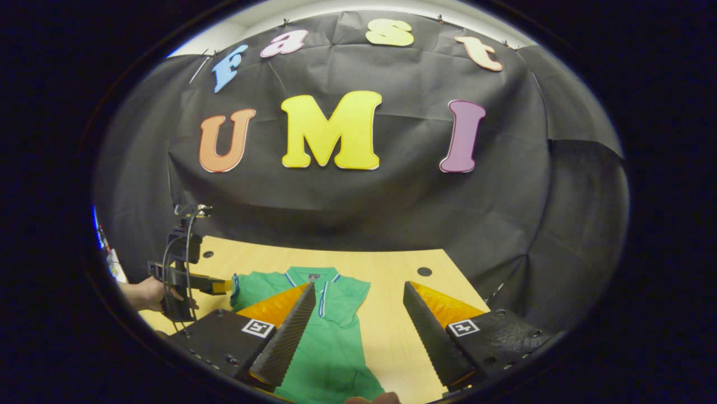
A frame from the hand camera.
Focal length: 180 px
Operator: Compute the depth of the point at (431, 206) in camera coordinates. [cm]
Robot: 62.4 cm
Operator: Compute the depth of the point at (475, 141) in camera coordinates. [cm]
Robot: 48.7 cm
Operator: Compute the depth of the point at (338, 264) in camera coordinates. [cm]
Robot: 58.3 cm
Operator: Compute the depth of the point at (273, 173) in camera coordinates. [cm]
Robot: 59.5 cm
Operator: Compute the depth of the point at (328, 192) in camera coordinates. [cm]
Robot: 61.6 cm
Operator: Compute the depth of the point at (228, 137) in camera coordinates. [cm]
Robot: 53.7 cm
